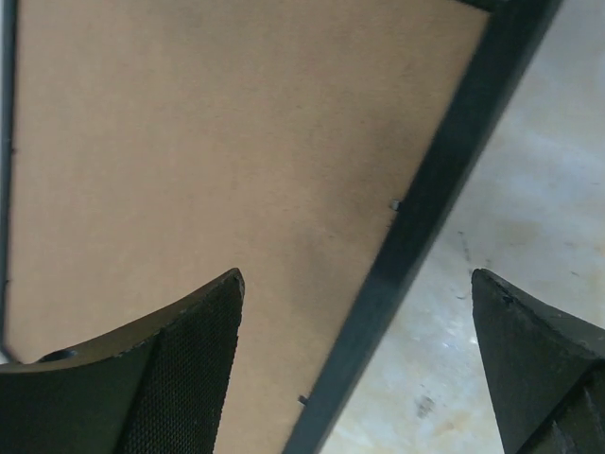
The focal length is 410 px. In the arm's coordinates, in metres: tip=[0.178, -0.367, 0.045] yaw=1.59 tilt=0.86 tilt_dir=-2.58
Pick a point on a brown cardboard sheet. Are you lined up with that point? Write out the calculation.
Brown cardboard sheet: at (227, 120)
Going straight down, the gripper lands at: (392, 264)
Offset right in the image ≈ -0.092 m
Offset up in the image ≈ 0.063 m
Image right, in the arm's axes = (cos(yaw), sin(yaw)) = (cos(1.59), sin(1.59)) = (-0.019, 1.000)
Image up, in the arm's axes = (-sin(yaw), cos(yaw)) = (-1.000, -0.019)
Move = offset right × image right + offset up × image up = -0.092 × (-0.019, 1.000) + 0.063 × (-1.000, -0.019) = (-0.061, -0.093) m
Target = tip + move = (0.178, -0.367) + (-0.061, -0.093) = (0.117, -0.460) m
Length of the move = √((-0.061)² + (-0.093)²) = 0.111 m
Lined up (within 0.02 m)? 0.111 ≥ 0.02, so no
